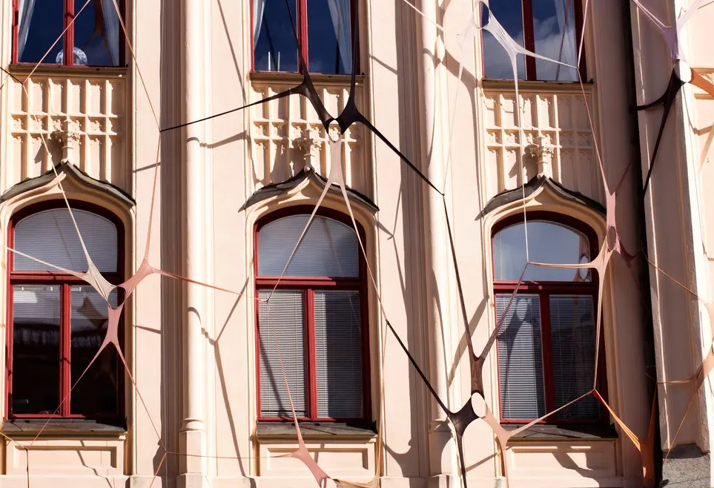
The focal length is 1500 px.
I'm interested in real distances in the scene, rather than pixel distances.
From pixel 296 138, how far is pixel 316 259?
1.28 m

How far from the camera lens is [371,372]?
15.2m

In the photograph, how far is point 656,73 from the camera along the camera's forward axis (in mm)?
16022

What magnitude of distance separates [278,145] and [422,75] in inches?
66.8

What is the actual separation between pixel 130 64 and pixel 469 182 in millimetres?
3744

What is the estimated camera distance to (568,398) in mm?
15538

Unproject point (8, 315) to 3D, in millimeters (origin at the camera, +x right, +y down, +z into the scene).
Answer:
(-3471, 713, 14917)

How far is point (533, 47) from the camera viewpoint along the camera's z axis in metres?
16.4

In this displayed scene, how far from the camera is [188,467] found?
1445 cm

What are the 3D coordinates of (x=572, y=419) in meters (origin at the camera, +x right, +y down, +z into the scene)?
(2.23, 1.81, 15.52)

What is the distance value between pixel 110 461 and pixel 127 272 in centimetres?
189

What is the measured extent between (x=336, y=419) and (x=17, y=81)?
15.6ft

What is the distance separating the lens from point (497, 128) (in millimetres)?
15931

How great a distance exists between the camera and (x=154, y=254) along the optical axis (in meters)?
15.1

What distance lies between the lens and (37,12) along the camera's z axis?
15.9 meters

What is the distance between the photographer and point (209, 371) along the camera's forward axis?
1483 cm

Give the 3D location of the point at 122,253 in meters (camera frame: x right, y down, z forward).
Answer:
(-2.38, 0.09, 15.21)

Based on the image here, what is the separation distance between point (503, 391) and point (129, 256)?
405 centimetres
